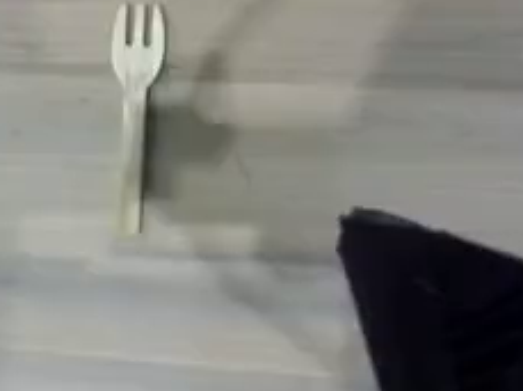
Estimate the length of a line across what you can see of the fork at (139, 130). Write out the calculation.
True size ≈ 11.1 cm
Opposite edges: (139, 3), (139, 232)
Apparent size = 232 - 3 = 229 px
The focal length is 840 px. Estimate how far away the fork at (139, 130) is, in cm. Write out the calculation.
Depth = focal length × true size / apparent size = 840 × 11.1 / 229 = 40.7 cm
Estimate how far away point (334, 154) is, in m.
0.394
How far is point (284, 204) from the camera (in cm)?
40.2
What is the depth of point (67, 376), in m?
0.436
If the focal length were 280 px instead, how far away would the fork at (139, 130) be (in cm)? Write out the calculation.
Depth = focal length × true size / apparent size = 280 × 11.1 / 229 = 13.6 cm
